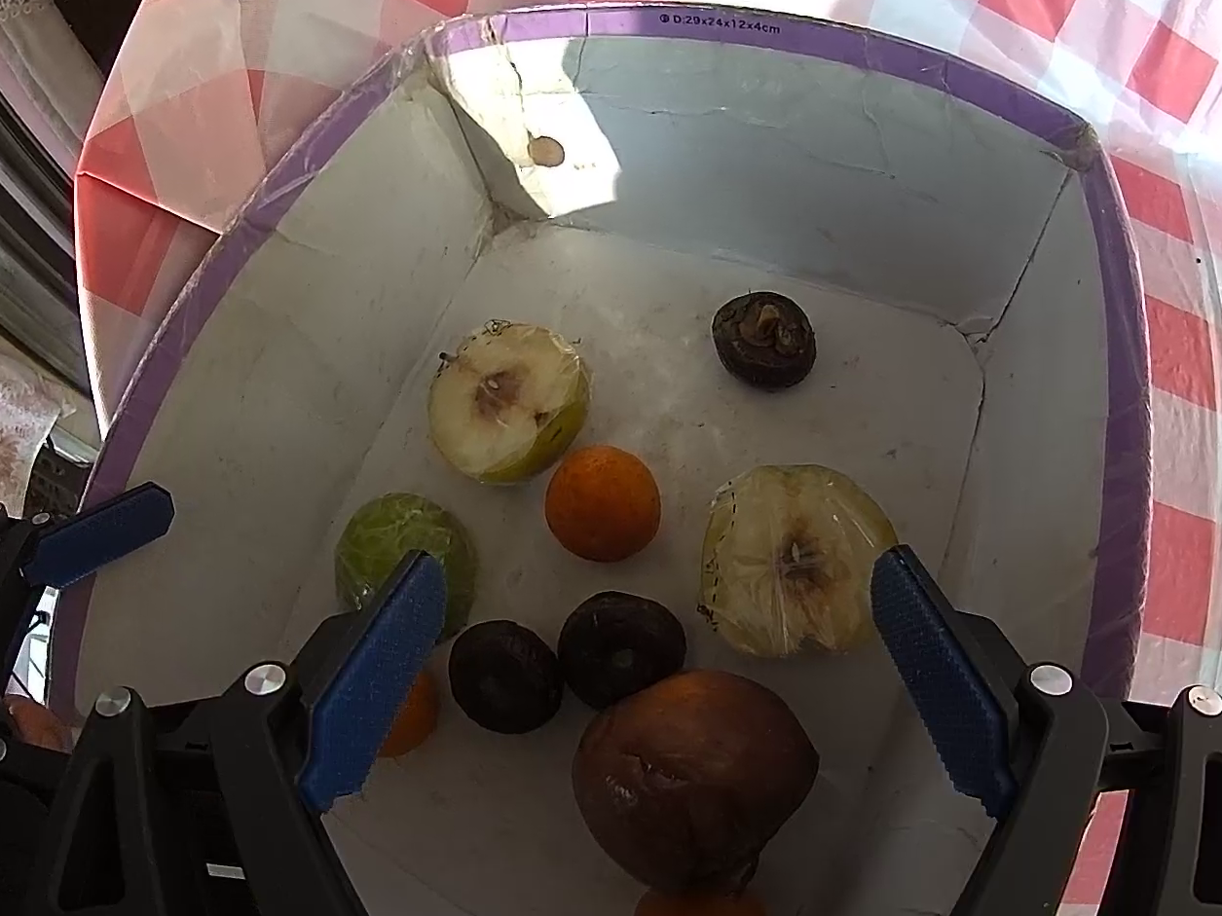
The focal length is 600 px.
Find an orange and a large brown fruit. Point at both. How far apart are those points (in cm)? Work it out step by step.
Orange: pixel (605, 500), depth: about 18.8 cm
Large brown fruit: pixel (696, 768), depth: about 12.3 cm
Offset in the image plane: about 6.1 cm
Depth offset = 18.8 - 12.3 = 6.5 cm
Total distance = sqrt(offset in the image plane^2 + depth offset^2) = sqrt(6.1^2 + 6.5^2) = 8.9 cm
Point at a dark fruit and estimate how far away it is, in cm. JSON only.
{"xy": [620, 641], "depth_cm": 17.3}
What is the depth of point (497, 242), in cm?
28.3
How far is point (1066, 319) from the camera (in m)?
0.135
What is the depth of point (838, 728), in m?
0.172
